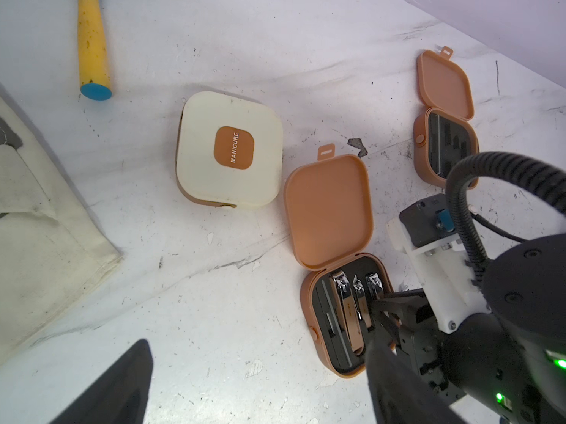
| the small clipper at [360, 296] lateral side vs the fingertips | Right |
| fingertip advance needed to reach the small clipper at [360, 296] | 15.8 centimetres |
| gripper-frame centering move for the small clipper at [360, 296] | Right by 11.2 centimetres, down by 12.6 centimetres |
